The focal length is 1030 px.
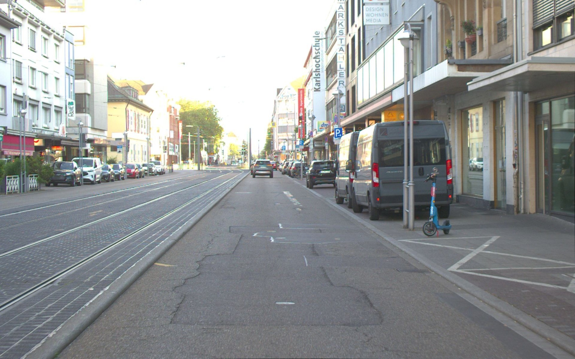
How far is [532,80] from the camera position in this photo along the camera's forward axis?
22.0 m

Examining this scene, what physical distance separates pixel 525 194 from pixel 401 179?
140 inches

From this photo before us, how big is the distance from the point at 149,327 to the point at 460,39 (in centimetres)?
2931

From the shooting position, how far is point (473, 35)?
112 ft

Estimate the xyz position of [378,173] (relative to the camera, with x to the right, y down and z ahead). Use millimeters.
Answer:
(2370, -55, 26068)

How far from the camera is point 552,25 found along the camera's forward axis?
24813 millimetres

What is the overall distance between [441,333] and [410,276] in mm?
4868

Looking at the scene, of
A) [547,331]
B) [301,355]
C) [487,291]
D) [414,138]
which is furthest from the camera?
[414,138]

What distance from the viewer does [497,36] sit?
97.0 feet

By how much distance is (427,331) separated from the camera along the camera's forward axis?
9.41m

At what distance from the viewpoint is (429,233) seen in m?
21.3

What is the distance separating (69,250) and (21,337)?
8171 mm

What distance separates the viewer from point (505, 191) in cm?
2936

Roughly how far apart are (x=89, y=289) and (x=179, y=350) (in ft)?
11.2

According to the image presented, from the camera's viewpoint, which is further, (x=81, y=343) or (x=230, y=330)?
(x=230, y=330)

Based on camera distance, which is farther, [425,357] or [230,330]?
[230,330]

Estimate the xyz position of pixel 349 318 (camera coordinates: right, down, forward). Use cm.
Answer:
(63, 139, 1009)

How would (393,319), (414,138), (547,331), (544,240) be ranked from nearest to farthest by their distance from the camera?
(547,331) → (393,319) → (544,240) → (414,138)

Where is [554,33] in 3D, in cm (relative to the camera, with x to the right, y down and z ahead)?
(655, -346, 2500)

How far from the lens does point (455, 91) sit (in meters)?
33.4

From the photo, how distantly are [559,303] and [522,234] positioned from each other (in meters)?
9.55

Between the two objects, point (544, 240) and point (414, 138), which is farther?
point (414, 138)

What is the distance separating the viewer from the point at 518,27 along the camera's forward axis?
88.4 ft
